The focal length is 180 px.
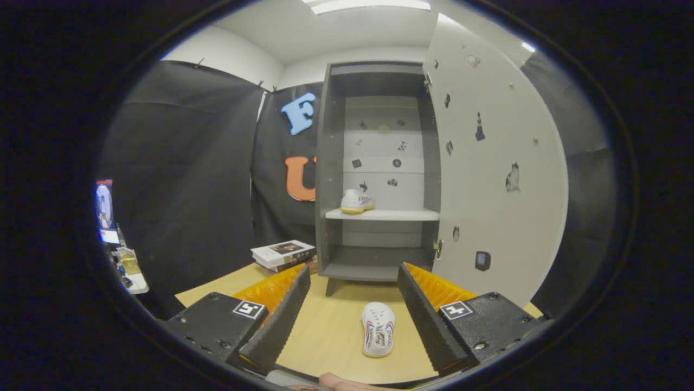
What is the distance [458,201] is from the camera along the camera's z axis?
34.2 cm

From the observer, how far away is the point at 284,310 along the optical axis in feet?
0.25

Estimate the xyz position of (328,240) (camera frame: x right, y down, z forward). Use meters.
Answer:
(-0.077, 0.162, 0.557)

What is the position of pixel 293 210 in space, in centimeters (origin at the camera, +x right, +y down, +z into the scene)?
(-34.7, 9.1, 98.4)

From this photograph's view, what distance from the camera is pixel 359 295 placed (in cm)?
53.6

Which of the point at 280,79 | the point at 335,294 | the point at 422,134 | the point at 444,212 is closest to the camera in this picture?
the point at 444,212

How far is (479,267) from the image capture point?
0.730 feet

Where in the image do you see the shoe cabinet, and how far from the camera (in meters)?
(329, 179), 0.562 meters

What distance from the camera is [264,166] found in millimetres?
1019

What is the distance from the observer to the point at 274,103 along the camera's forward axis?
1052 millimetres

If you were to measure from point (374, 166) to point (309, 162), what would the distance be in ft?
1.39

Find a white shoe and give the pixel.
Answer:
(378, 329)

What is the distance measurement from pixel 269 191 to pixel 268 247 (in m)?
0.45

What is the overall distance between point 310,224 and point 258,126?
0.89 metres

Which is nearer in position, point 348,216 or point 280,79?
point 348,216

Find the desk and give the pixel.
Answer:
(325, 331)

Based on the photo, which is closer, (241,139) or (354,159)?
(354,159)

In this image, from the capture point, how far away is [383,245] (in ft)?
2.42

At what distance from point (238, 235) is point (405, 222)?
38.66 inches

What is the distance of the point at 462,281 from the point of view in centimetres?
26.5
